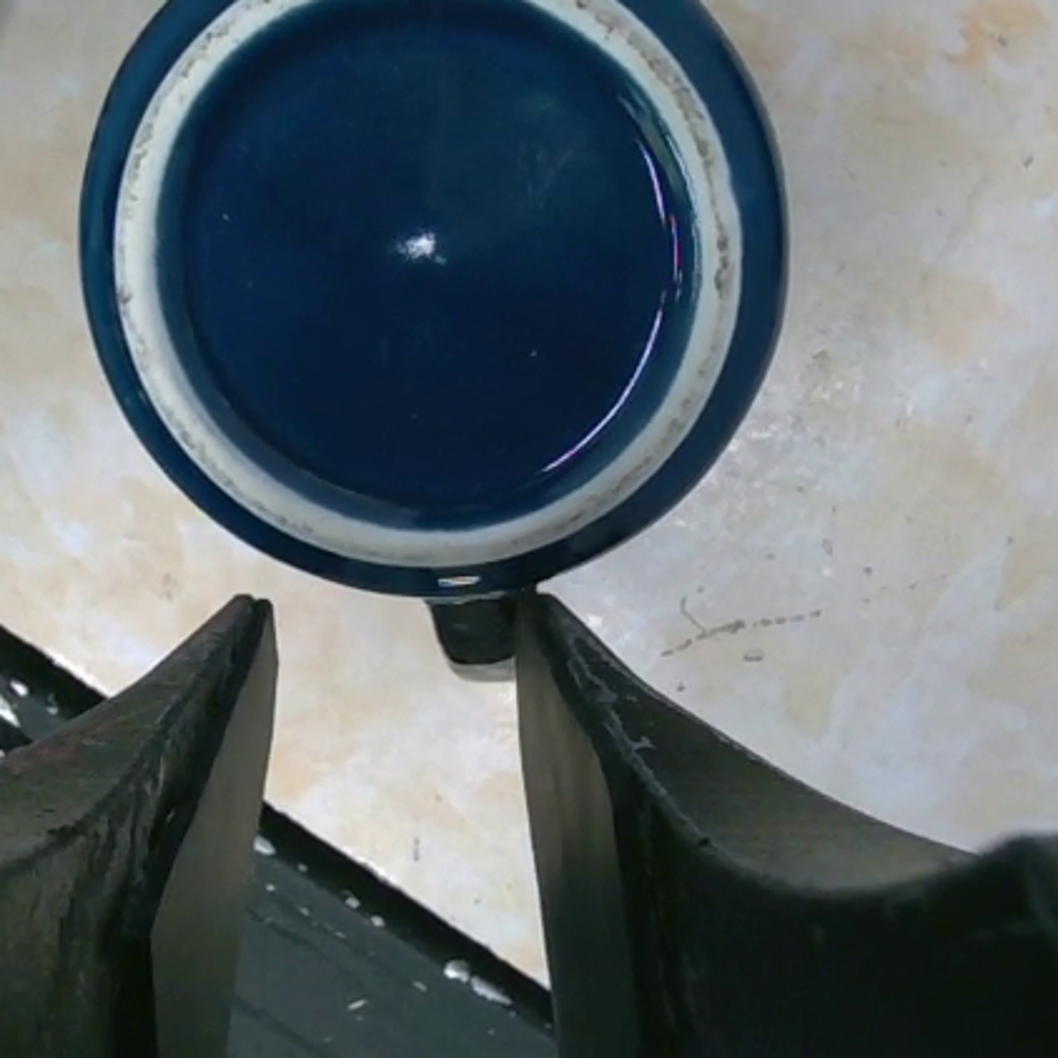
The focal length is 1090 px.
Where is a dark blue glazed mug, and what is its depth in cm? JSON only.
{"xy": [432, 191], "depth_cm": 12.0}
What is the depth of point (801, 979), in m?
0.05
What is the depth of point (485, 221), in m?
0.12
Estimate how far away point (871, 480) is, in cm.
20.9
